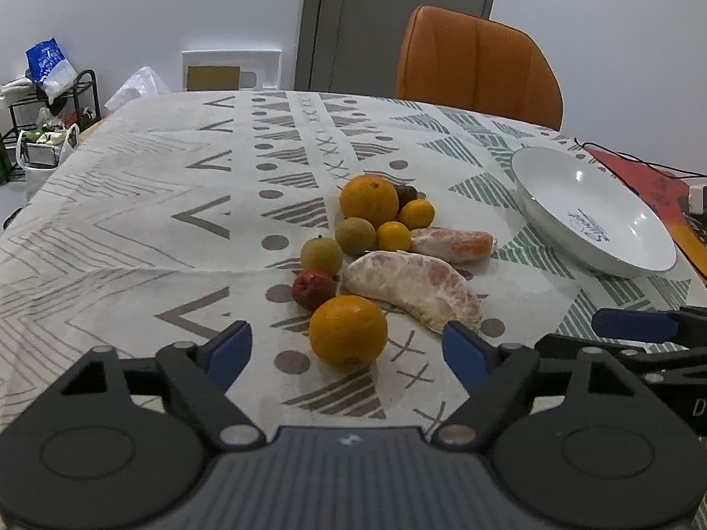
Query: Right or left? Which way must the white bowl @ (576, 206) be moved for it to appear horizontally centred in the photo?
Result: Left
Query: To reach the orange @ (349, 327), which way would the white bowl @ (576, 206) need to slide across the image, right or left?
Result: Left
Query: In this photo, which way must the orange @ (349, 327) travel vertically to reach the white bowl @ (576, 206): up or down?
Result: Up
